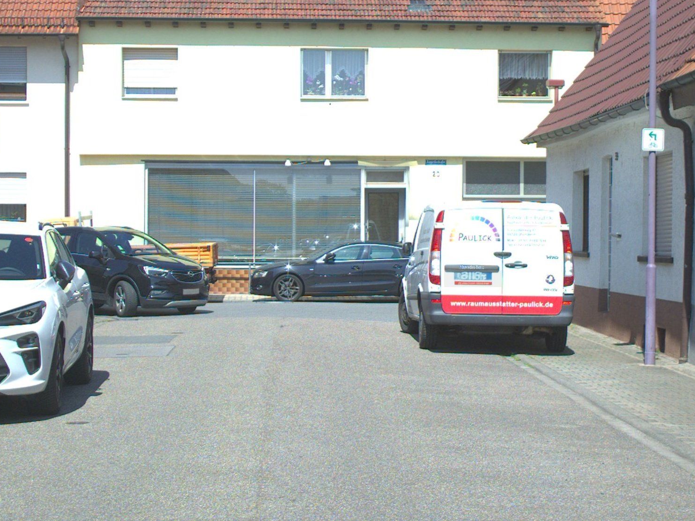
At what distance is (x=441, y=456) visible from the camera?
1096cm

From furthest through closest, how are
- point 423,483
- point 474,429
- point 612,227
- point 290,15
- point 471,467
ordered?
1. point 290,15
2. point 612,227
3. point 474,429
4. point 471,467
5. point 423,483

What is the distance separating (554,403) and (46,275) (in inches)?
188

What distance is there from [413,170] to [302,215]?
9.46 ft

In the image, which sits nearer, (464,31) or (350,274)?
(350,274)

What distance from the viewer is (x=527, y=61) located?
3879 centimetres

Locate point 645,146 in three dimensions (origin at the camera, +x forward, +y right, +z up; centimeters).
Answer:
(2179, 404, 154)

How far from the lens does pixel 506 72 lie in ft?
126

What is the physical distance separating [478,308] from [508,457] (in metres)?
8.63

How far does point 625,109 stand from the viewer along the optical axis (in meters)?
21.6

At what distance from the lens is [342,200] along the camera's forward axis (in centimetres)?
4238

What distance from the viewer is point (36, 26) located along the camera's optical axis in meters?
37.7

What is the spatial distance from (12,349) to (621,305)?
524 inches

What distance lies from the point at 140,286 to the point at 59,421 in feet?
53.6

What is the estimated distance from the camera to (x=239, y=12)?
3816 cm

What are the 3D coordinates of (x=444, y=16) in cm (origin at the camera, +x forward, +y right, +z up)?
(3815, 231, 578)

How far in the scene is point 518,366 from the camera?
1834 cm

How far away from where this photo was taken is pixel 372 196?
3853 centimetres

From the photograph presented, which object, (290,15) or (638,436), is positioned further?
(290,15)

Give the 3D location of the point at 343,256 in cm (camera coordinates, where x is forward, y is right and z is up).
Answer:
(3533, -8, 9)

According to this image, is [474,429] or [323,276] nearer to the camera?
[474,429]

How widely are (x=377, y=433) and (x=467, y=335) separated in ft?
27.6

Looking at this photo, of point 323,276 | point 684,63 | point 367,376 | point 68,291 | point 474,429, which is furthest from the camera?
point 323,276
